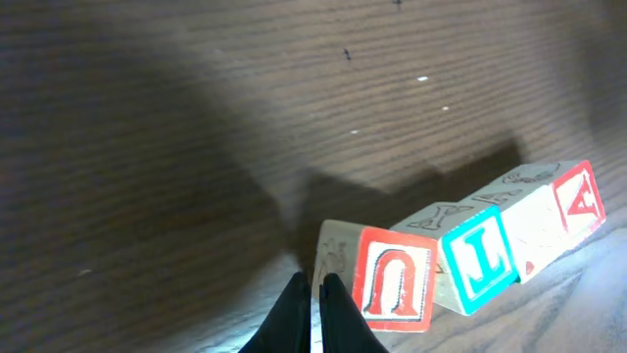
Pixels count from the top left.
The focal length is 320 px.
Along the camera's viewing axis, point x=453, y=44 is 5.9 inches out.
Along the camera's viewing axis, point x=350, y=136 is 5.0 inches out.
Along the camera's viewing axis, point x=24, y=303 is 3.4 inches out.
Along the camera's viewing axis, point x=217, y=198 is 4.2 inches out.
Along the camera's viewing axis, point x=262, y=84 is 4.5 inches out.
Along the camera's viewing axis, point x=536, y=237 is 4.8 inches out.
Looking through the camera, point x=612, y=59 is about 8.0 inches away.
